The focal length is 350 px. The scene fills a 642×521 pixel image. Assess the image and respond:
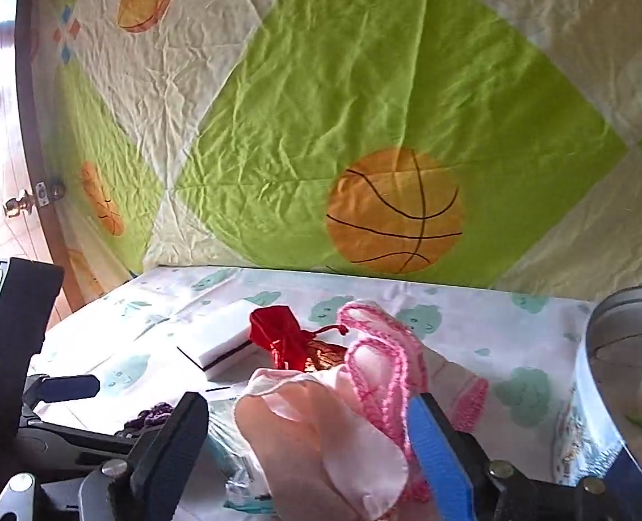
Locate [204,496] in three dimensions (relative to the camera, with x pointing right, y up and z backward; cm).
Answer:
(-6.8, -13.7, -16.1)

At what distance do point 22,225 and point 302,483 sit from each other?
94.2 centimetres

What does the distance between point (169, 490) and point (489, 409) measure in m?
0.210

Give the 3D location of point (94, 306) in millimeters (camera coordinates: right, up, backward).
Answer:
(-355, -63, -462)

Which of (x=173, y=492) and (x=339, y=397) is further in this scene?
(x=339, y=397)

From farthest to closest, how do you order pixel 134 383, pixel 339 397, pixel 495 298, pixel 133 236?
1. pixel 133 236
2. pixel 495 298
3. pixel 134 383
4. pixel 339 397

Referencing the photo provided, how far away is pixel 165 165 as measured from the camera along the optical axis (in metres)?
0.460

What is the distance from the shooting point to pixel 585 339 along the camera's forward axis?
0.153 metres

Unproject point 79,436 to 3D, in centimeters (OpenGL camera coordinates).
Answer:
(-11.6, -8.0, -12.1)

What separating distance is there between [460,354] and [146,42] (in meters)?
0.554

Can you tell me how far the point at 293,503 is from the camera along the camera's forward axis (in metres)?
0.130

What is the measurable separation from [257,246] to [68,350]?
288mm

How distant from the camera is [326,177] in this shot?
36.5cm

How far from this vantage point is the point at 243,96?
1.190 feet

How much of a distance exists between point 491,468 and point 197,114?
1.490 feet

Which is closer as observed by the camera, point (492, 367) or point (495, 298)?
point (492, 367)

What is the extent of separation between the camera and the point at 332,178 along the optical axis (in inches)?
14.25

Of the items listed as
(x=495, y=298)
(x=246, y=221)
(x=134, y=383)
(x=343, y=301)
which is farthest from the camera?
(x=246, y=221)

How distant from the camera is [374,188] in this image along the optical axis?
0.346m

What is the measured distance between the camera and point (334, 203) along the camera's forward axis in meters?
0.374

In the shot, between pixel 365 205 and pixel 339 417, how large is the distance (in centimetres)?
24.5

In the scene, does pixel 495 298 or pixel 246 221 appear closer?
pixel 495 298

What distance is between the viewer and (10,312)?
0.096 metres
